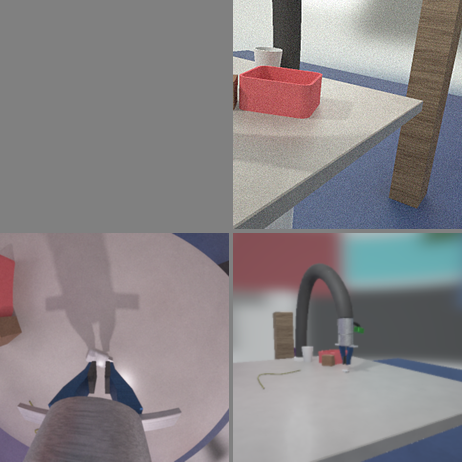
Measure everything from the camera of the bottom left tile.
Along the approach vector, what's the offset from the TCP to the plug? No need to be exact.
about 3 cm
